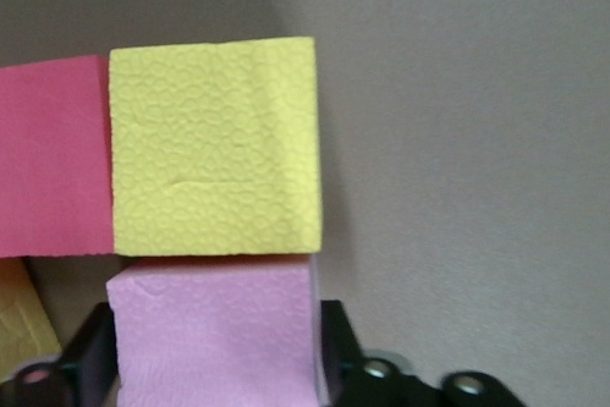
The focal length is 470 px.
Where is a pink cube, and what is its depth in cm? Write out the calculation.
Position in the image: (212, 339)
Edges: (119, 351), (320, 345)
Apparent size = sqrt((320 - 119)^2 + (351 - 345)^2) = 201 px
Real size: about 6.1 cm
Distance = focal length * real size / apparent size = 470 * 6.1 / 201 = 14.3 cm
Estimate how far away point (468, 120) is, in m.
0.18
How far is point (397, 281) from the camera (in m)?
0.18
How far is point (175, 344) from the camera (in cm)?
14.1
